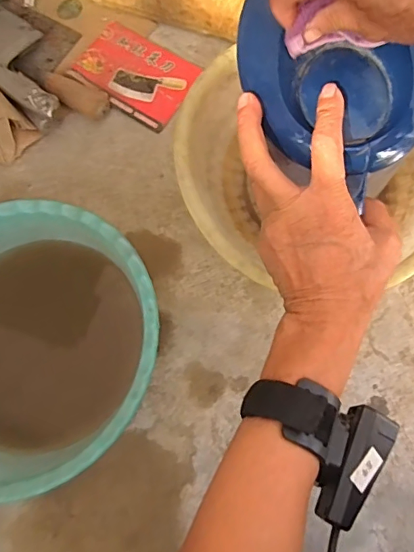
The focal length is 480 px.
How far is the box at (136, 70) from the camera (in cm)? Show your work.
Edge pixels: (90, 44), (181, 103)
Actual span ≈ 14.1 cm
Span in pixels = sqrt((181 - 90)^2 + (103 - 44)^2) = 108 px
Distance from the camera = focal length * actual span / span in pixels = 480 * 14.1 / 108 = 62.7 cm
